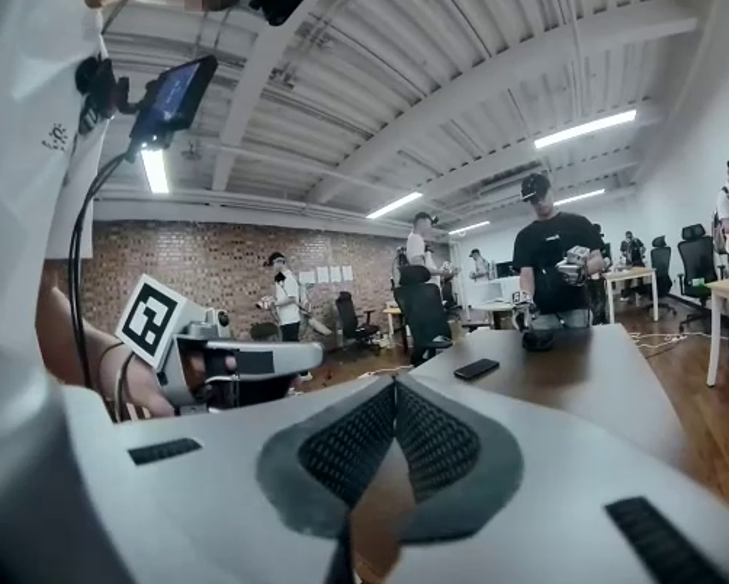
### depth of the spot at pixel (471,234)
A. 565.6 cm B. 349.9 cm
A

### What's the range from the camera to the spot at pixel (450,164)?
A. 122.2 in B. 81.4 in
A

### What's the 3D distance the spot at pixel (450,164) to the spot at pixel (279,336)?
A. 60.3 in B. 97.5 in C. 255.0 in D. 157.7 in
D

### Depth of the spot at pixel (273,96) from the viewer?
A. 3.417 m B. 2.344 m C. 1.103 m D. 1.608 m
D

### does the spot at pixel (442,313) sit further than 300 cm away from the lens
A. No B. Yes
A

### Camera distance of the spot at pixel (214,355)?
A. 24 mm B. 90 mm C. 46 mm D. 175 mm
D

